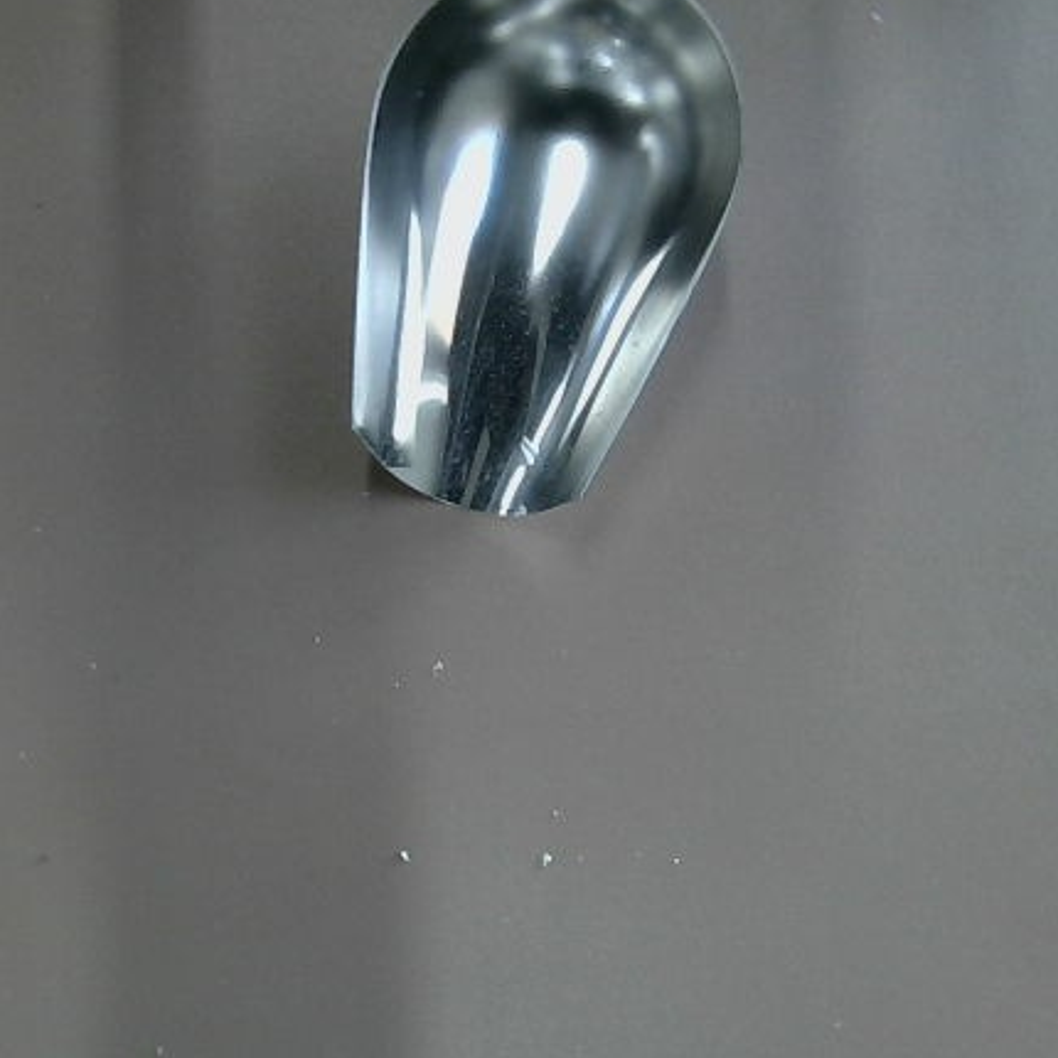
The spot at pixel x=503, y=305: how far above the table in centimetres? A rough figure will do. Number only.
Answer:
2
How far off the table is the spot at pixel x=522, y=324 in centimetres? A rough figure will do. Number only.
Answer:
2
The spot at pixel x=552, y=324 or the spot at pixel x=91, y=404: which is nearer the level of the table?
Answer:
spot at pixel x=91, y=404
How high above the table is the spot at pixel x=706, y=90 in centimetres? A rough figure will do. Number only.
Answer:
4
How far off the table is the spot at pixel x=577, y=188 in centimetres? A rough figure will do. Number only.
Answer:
3
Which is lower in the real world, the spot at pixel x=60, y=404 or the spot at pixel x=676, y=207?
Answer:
spot at pixel x=60, y=404
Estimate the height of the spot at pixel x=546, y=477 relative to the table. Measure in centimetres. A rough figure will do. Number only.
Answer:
2
